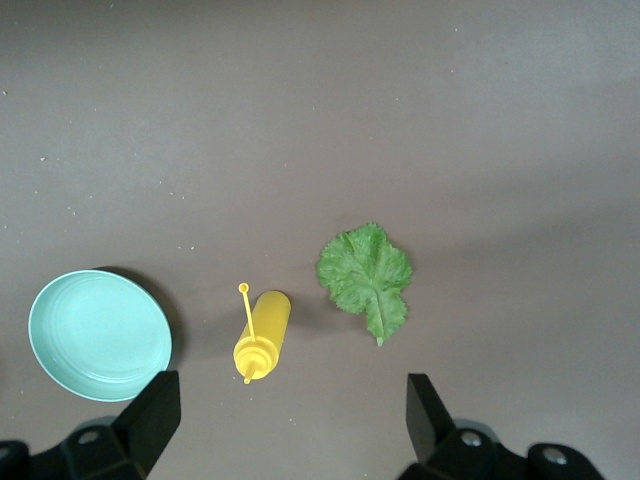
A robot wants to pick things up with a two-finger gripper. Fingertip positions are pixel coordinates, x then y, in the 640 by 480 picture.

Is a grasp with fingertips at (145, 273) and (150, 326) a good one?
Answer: No

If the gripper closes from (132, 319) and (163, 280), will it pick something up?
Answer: Yes

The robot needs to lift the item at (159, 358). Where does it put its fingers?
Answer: [[119, 312], [155, 271]]

